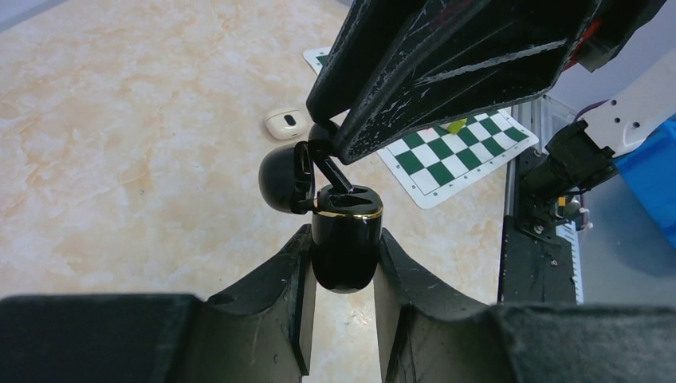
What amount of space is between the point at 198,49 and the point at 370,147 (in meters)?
0.49

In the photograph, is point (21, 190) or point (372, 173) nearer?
point (21, 190)

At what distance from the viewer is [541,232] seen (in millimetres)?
520

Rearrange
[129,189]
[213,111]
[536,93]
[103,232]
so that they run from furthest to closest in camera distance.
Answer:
[213,111] > [129,189] > [103,232] > [536,93]

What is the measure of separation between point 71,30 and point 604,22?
0.58m

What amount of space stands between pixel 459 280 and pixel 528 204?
0.20m

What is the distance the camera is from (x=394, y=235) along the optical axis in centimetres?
44.5

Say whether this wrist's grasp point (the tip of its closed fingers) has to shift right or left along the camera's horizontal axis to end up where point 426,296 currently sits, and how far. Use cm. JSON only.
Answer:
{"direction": "right", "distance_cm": 1.8}

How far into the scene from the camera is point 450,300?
0.07 m

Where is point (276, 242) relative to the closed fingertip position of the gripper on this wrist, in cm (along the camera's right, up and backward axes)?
(-7.6, -3.9, -23.9)

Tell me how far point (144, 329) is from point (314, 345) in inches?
13.52

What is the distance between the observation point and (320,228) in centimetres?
10.5

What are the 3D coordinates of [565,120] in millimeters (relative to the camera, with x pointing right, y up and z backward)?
(479, 152, -736)

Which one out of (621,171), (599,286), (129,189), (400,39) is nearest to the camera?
(400,39)

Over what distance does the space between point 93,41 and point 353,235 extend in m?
0.53

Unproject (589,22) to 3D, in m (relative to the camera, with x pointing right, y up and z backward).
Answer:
(0.072, 0.050, -0.100)

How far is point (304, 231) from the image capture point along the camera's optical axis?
0.441ft

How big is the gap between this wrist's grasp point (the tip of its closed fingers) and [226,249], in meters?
0.26

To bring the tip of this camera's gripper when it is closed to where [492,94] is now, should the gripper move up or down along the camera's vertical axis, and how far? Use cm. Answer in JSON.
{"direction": "up", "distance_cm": 5.4}

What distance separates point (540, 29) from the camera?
10.5 cm

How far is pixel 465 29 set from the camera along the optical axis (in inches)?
3.89

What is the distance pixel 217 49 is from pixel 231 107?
0.12m

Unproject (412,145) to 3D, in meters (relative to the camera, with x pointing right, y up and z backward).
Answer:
(0.108, 0.072, -0.542)

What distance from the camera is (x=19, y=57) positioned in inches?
16.05

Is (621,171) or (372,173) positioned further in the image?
(621,171)

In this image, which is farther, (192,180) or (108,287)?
(192,180)

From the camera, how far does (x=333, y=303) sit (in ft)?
1.22
